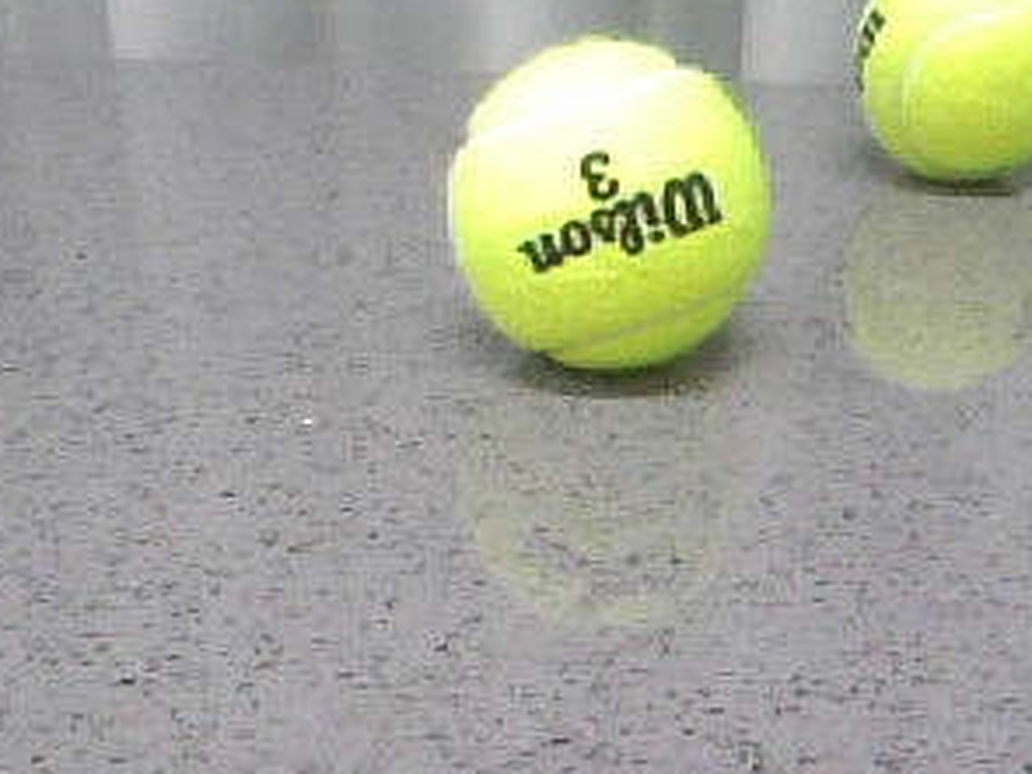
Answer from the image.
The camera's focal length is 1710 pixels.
1. Tell me how wide the Wilson ball at pixel [610, 197] is. Use cm. Digits only.
6.8
2. What depth would a depth sensor at the camera report for the Wilson ball at pixel [610, 197] in cm? Digits only.
34.3
